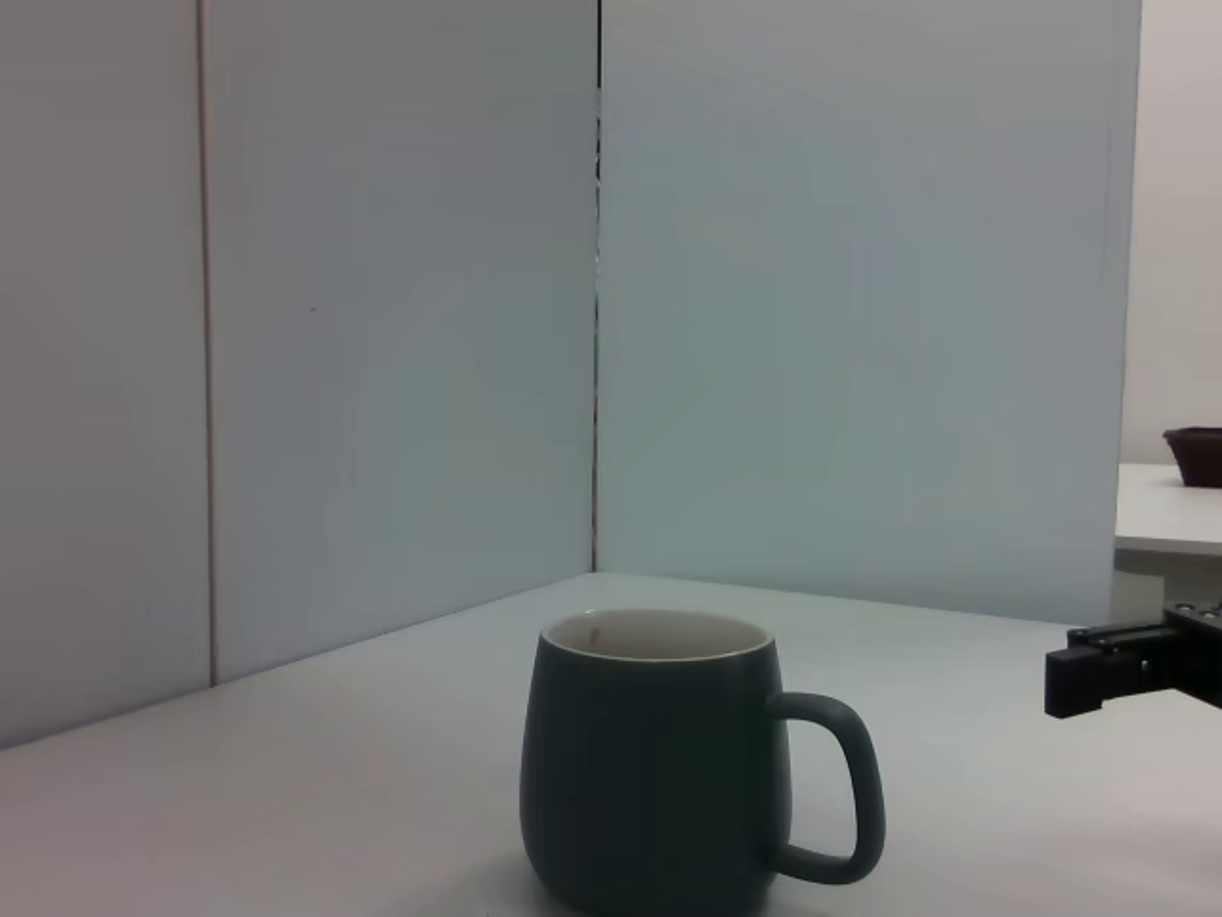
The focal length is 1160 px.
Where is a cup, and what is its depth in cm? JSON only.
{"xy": [655, 749], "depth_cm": 36.3}
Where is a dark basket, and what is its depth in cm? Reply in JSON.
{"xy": [1194, 444], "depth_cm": 211.7}
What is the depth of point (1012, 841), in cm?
43.6
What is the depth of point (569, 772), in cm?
37.2
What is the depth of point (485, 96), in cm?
78.7
